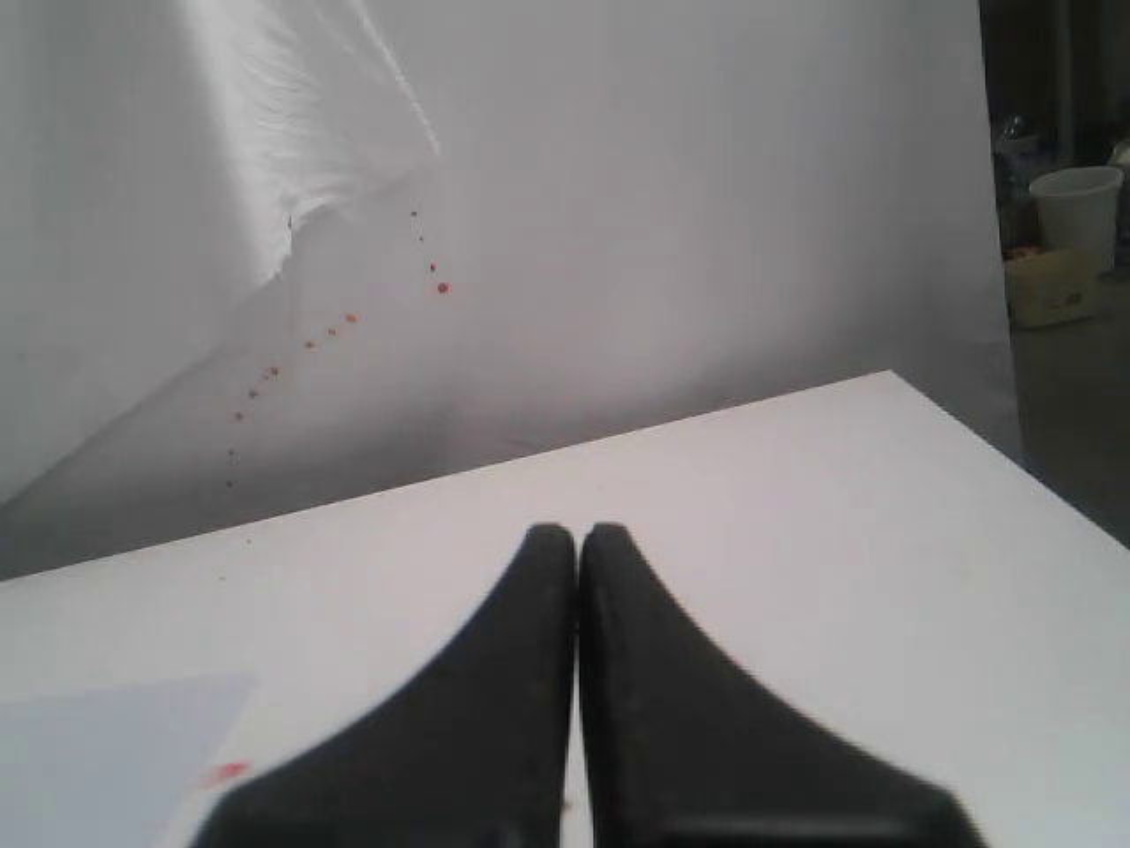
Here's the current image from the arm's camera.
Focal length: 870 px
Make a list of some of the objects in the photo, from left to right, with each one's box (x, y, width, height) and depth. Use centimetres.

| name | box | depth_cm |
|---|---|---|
| white plastic sheet | [0, 0, 1019, 572] | 71.7 |
| white plastic sheet | [0, 0, 438, 502] | 65.8 |
| cardboard box | [1005, 251, 93, 78] | 258.1 |
| white bucket | [1029, 166, 94, 108] | 279.9 |

